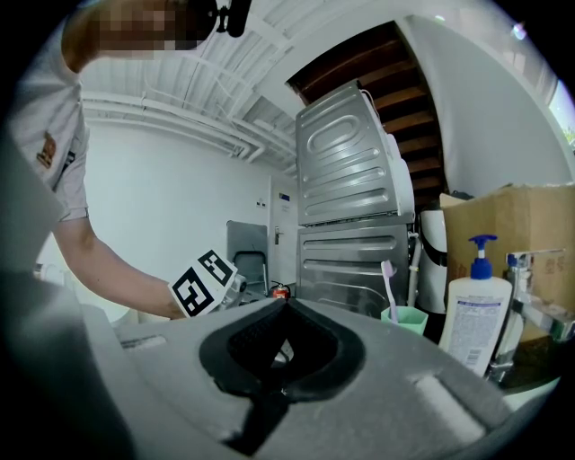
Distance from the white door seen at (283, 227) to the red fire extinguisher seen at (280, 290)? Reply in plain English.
It's about 69.8 inches.
